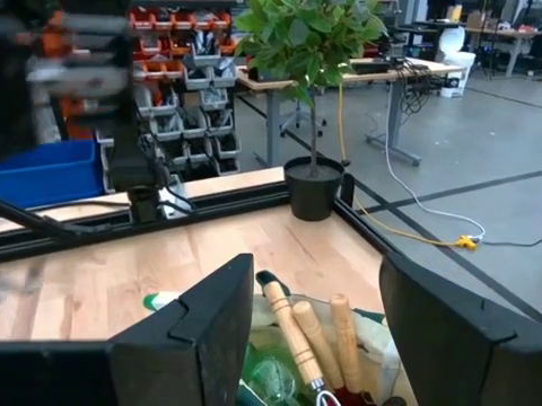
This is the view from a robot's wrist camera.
Can you tell how far the spot at (355, 103) is from the camera? Roughly is fine. Spell it out.
Answer:
Four hundred seventy-six centimetres
Need depth of the spot at (414, 364) from the camera. Roughly is fine. Spell it out.
Answer:
Eight centimetres
The spot at (393, 210) farther than the spot at (468, 327) by? Roughly is fine. Spell it out.
Answer:
Two hundred thirty-four centimetres
Is it the case that the spot at (75, 218) is closer to the camera than the spot at (272, 123)?
Answer:
Yes
Estimate how far from the lens the spot at (340, 258) is. Roughly is fine. Spell it out.
Answer:
Sixty-two centimetres
Please determine how far apart the spot at (75, 218) and the spot at (414, 364) are. Roughly is fine. Spell it out.
Answer:
Seventy-two centimetres
Distance, the spot at (468, 327) to the spot at (355, 103)? Roughly is fine. Spell it out.
Answer:
Five hundred centimetres
